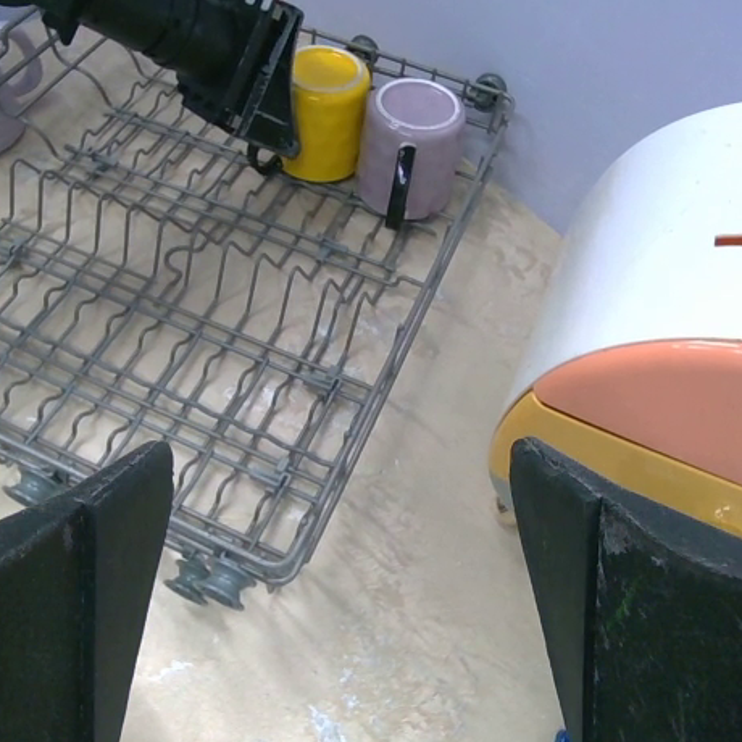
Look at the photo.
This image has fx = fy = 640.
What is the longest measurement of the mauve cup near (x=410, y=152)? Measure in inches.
5.1 inches.
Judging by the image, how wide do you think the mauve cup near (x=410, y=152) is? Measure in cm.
8.1 centimeters.
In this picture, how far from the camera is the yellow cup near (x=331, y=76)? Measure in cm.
53.0 centimeters.
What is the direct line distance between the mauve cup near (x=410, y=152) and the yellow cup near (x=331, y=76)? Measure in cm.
10.3 centimeters.
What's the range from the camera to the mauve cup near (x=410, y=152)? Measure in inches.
19.7 inches.
